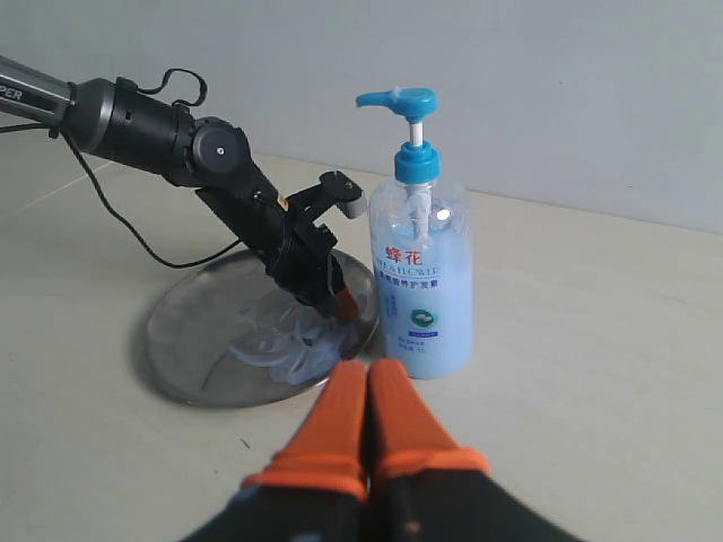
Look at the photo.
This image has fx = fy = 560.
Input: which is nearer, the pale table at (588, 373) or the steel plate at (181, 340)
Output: pale table
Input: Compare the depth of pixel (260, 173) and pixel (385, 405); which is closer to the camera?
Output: pixel (385, 405)
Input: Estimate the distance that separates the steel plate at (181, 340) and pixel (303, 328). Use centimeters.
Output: 13.4
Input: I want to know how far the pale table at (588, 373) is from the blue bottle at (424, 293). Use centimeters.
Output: 17.9
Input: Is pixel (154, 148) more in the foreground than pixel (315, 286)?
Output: yes
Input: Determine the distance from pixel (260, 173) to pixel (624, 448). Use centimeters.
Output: 37.3
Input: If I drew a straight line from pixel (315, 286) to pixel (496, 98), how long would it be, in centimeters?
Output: 35.9
